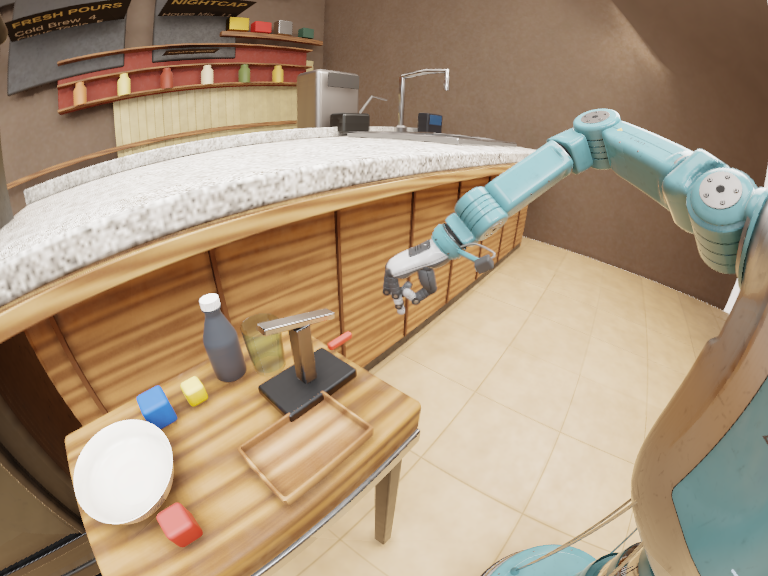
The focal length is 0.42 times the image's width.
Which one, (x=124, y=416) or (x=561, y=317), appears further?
(x=561, y=317)

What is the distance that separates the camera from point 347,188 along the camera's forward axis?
88.3 cm

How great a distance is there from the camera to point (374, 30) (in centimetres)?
388.5

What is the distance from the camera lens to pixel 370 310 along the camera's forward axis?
1.53 metres

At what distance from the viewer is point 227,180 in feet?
2.01

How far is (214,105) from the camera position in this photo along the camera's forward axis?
3611 mm

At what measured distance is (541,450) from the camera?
4.033 feet

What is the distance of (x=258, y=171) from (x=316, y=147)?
30.19 inches

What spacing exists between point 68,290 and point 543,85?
420.0 centimetres

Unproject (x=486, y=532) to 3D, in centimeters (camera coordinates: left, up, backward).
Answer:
(-38.2, -91.1, -91.6)

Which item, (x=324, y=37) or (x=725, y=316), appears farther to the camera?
(x=324, y=37)

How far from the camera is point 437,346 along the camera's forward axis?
1.92 meters

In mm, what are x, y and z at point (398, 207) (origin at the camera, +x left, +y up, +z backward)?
(-66, 366, -1433)

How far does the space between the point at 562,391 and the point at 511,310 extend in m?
0.85

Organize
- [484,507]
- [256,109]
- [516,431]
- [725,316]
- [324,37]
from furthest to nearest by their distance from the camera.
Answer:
[324,37]
[256,109]
[725,316]
[516,431]
[484,507]

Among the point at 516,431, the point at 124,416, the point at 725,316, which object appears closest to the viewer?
the point at 124,416

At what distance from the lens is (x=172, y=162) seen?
1.35m

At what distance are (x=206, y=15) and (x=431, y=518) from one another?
5.51 m

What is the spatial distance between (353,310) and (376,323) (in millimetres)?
222

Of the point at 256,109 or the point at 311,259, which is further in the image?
the point at 256,109

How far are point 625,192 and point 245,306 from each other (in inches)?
149.21

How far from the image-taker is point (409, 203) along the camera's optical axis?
1.49m

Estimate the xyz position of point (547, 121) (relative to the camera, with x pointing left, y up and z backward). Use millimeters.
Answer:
(-1898, 1933, -3059)
